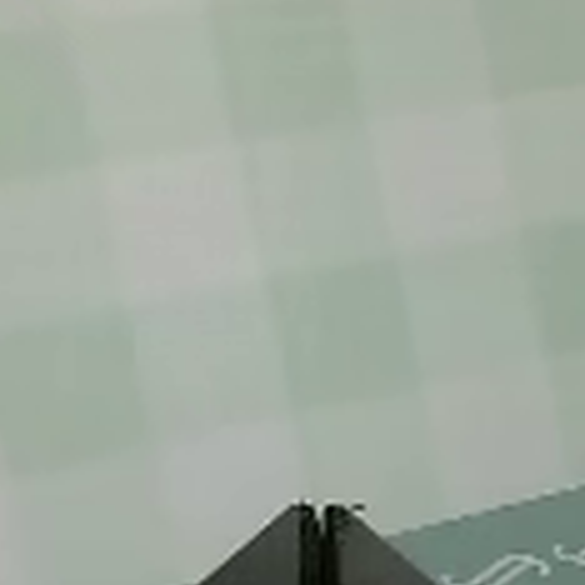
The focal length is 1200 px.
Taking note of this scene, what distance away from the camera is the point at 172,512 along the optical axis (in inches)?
12.74

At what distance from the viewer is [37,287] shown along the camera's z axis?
12.69 inches

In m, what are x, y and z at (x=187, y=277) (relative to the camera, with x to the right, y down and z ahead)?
(-0.029, -0.004, 0.330)

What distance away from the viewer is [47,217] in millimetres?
325

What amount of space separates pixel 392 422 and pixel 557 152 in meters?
0.094

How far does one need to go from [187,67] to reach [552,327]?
0.128 meters

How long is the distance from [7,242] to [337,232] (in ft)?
0.294

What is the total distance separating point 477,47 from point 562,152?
0.130ft

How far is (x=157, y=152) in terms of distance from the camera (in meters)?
0.332

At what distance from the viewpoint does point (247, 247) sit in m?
0.334

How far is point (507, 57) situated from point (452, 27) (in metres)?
0.019

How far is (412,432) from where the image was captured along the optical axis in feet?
1.111

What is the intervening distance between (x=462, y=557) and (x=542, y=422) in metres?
0.046

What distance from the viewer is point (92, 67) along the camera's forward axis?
33.1 centimetres

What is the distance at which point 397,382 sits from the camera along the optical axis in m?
0.339

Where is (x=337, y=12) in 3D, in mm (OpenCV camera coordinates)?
(13, -79, 346)

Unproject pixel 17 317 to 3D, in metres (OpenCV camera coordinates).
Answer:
(-0.073, 0.007, 0.320)

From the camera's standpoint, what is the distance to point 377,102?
0.346 m
